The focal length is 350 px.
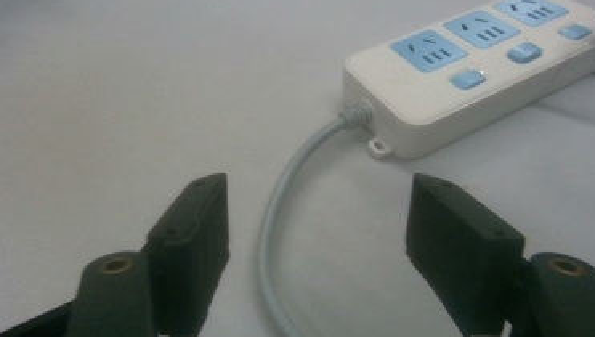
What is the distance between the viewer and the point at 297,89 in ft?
0.799

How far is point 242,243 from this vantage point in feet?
0.566

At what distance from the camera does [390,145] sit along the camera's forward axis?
0.195m

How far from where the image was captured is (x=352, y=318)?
14.7 centimetres

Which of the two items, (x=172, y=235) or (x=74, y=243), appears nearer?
(x=172, y=235)

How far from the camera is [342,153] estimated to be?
0.204 metres

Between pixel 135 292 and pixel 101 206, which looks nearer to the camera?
pixel 135 292

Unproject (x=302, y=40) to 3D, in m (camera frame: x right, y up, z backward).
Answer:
(0.004, 0.101, -0.278)

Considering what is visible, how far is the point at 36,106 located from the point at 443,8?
0.328 meters

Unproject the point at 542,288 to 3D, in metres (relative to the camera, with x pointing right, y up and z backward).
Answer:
(0.043, -0.021, -0.061)

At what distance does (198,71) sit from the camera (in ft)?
0.861

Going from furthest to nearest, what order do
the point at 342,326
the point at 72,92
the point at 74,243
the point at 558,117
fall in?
the point at 72,92 > the point at 558,117 > the point at 74,243 > the point at 342,326

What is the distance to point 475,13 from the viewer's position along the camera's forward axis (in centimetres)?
23.2

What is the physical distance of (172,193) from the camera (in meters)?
0.194

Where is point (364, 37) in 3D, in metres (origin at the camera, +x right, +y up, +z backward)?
(0.053, 0.102, -0.276)

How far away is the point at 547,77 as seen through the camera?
7.98 inches

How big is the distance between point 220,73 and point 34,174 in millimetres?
138

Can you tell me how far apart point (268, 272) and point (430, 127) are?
0.353 feet

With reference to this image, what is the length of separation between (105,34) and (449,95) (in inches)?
11.33

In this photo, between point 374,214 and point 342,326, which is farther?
point 374,214

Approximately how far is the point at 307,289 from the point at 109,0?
34.7cm

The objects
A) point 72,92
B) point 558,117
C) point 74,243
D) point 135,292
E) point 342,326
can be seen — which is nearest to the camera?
point 135,292

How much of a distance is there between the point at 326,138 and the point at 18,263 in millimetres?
172
